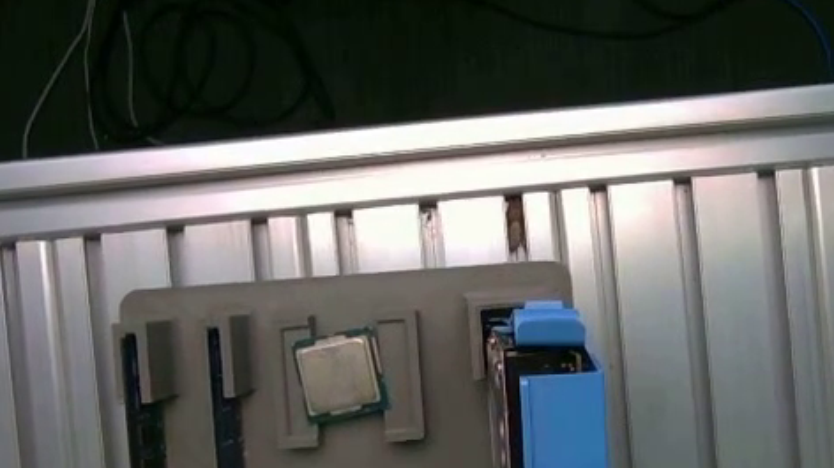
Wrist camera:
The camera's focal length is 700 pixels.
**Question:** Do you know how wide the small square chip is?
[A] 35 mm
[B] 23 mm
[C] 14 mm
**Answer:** A

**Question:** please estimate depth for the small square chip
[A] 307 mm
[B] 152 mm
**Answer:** A

